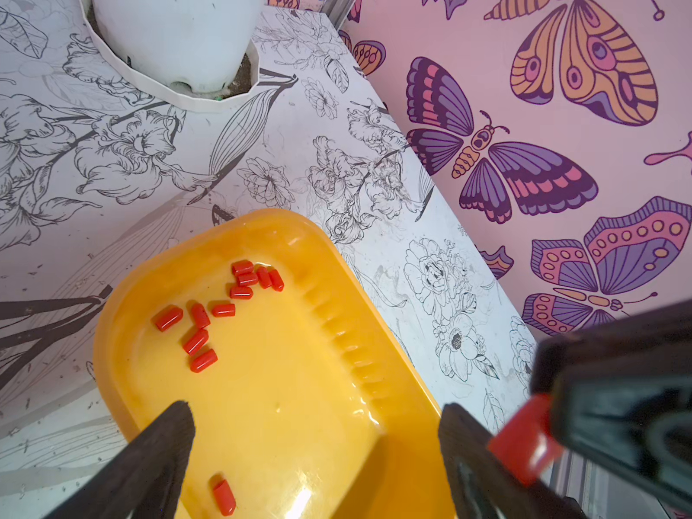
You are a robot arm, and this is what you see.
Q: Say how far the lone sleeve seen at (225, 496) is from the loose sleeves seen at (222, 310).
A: About 11.3 centimeters apart.
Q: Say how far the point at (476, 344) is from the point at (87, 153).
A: About 46.3 centimeters apart.
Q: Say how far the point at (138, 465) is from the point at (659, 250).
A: About 58.9 centimeters apart.
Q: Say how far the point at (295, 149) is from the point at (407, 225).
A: About 18.1 centimeters apart.
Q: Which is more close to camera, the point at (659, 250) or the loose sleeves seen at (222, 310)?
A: The loose sleeves seen at (222, 310) is closer.
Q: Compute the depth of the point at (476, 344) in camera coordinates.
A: It's roughly 41.1 centimeters from the lens.
